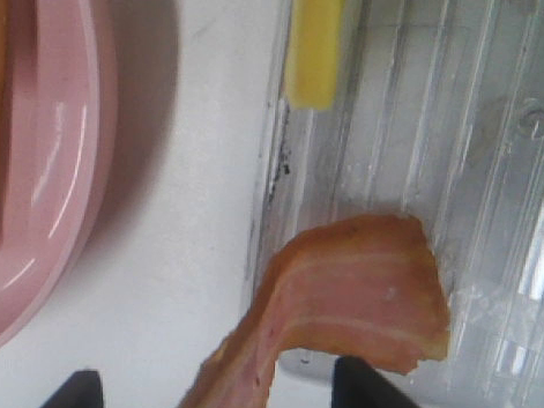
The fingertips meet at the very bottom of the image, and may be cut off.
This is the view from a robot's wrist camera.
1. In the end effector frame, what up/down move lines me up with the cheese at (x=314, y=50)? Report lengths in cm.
Up 7.0 cm.
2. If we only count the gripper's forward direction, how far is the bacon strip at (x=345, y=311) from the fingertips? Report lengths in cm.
~5.3 cm.
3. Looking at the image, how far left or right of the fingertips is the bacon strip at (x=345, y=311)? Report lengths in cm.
Right 4.2 cm.
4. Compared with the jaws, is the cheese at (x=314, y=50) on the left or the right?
Right.
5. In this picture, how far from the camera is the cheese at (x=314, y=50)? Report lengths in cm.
~8.9 cm.
